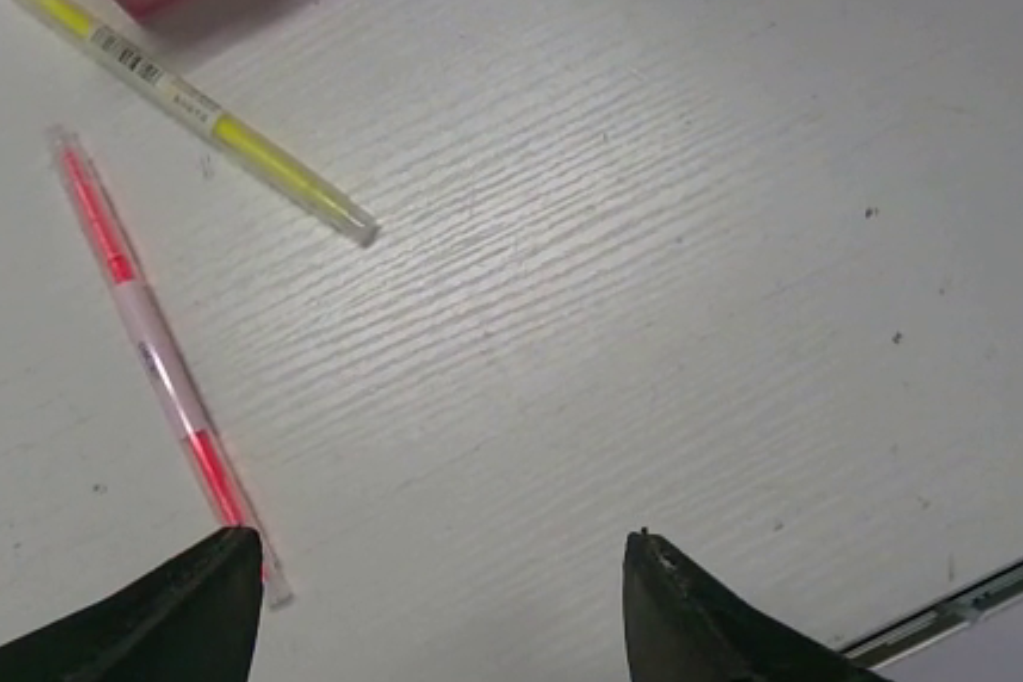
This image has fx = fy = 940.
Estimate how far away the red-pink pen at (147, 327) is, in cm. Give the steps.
Real span ~ 15.5 cm
Edges: (55, 130), (275, 603)
Span in the image = sqrt((275 - 55)**2 + (603 - 130)**2) = 522 px
Distance = focal length * real span / span in the image = 940 * 15.5 / 522 = 27.9 cm
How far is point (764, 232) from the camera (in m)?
0.257
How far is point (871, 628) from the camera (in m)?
0.251
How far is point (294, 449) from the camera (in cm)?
26.8
